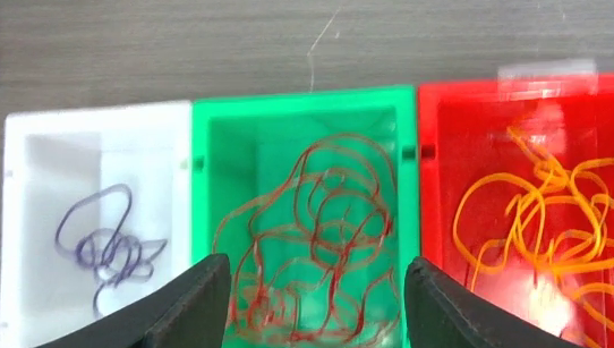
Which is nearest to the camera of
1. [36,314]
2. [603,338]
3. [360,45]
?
[603,338]

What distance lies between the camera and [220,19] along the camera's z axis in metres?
0.365

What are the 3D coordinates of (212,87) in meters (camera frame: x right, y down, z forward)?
(-0.067, -0.061, 0.359)

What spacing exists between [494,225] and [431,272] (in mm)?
195

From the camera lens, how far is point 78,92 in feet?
1.258

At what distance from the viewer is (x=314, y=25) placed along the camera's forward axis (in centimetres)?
34.8

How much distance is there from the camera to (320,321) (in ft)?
1.036

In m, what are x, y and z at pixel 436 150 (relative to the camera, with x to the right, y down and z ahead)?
(0.064, -0.011, 0.241)

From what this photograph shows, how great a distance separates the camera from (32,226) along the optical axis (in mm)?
301

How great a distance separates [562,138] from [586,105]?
1.89 inches

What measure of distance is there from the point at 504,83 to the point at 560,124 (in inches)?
2.25

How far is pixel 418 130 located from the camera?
0.803 ft

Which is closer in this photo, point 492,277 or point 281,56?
point 492,277

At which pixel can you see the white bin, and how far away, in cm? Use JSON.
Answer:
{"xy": [35, 156], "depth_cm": 30.7}

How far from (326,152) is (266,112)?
0.075m

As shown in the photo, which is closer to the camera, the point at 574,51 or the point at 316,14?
the point at 574,51

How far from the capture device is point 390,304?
0.304 metres

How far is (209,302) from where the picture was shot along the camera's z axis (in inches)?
4.73
